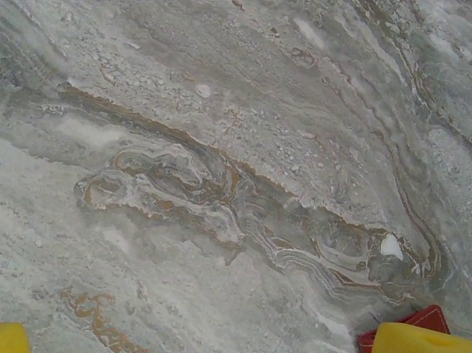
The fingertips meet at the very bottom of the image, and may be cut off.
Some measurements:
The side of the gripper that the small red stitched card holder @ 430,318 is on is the right.
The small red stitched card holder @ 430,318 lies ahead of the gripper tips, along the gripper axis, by 12.0 centimeters.
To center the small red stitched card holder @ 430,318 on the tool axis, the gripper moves 16.4 centimeters to the right and 10.1 centimeters down.
